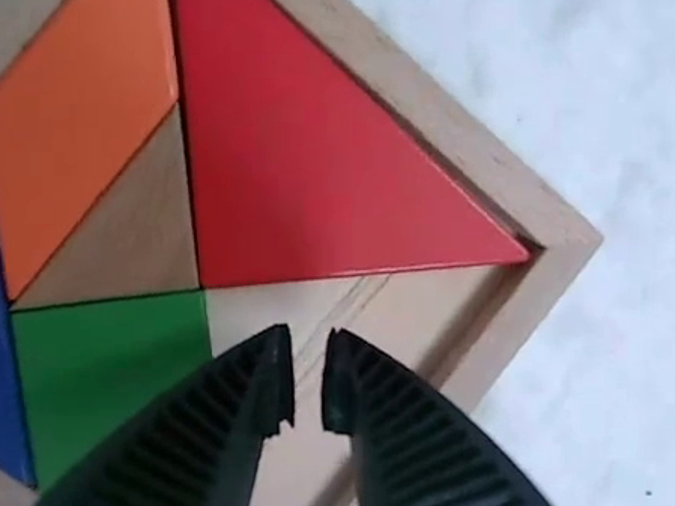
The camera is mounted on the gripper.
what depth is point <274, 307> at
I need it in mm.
About 141 mm
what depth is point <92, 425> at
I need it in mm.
About 129 mm
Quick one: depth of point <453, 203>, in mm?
About 139 mm
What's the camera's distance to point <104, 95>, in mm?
About 125 mm
